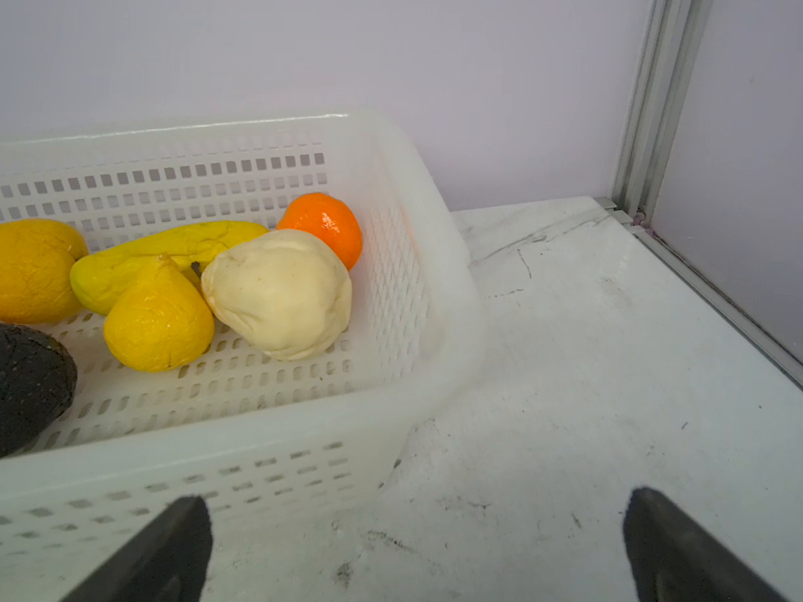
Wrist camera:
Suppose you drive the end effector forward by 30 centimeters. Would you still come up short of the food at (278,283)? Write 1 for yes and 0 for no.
0

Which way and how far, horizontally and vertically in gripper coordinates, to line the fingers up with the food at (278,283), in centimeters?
left by 6.4 centimeters, down by 2.0 centimeters

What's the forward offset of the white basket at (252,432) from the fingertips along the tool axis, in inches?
0.7 inches

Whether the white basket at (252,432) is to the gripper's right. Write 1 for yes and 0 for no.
0

